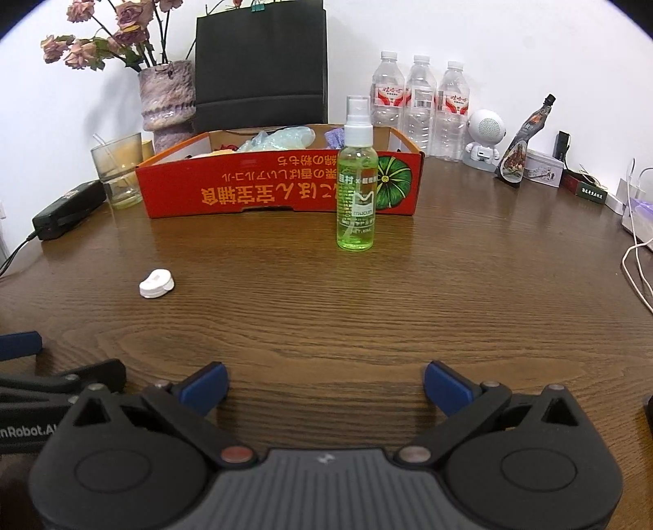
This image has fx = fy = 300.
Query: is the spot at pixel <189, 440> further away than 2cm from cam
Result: Yes
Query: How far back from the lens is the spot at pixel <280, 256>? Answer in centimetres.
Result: Close to 24.7cm.
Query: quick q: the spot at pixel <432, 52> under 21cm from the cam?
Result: No
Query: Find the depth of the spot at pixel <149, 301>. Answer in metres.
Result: The camera is 0.201m from the spot at pixel <149, 301>.
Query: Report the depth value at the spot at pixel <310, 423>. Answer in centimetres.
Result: Somewhere near 13.3cm.
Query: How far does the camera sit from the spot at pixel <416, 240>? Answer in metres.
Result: The spot at pixel <416, 240> sits about 0.270m away.
